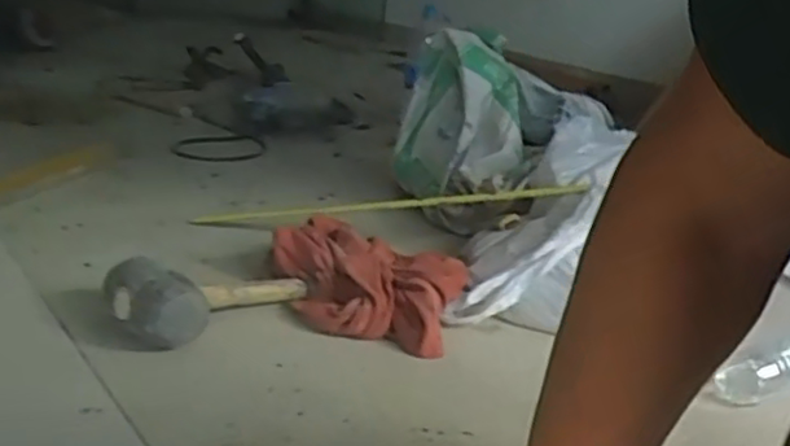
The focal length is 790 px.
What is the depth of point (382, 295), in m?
0.940
